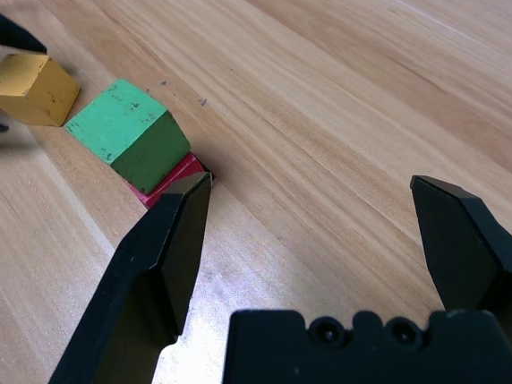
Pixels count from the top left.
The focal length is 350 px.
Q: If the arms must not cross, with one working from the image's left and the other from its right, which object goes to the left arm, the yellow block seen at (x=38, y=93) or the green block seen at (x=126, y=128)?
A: the yellow block
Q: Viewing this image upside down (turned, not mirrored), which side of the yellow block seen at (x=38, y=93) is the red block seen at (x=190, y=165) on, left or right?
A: left
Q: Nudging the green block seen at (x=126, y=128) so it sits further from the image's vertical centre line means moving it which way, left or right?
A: left
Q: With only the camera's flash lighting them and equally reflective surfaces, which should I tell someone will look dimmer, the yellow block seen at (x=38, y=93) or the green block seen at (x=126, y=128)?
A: the yellow block
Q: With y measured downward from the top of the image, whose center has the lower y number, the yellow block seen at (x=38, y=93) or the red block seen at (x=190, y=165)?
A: the yellow block
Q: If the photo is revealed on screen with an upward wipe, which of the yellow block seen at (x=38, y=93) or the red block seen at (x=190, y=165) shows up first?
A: the red block
